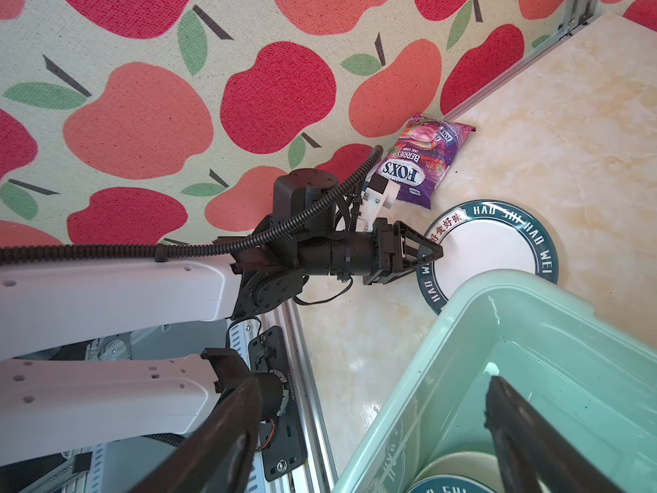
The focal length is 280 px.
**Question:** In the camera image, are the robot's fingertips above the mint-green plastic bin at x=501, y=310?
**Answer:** no

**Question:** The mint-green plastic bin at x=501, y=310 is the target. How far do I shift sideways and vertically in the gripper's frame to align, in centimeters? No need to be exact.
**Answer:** right 11 centimeters, down 7 centimeters

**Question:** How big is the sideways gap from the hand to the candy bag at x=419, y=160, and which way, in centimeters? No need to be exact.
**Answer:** right 8 centimeters

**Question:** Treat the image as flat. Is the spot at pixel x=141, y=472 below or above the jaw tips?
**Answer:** below

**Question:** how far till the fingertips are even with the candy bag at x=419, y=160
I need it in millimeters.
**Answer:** 412 millimeters

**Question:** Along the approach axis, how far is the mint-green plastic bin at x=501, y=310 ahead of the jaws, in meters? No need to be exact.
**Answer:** 0.13 meters

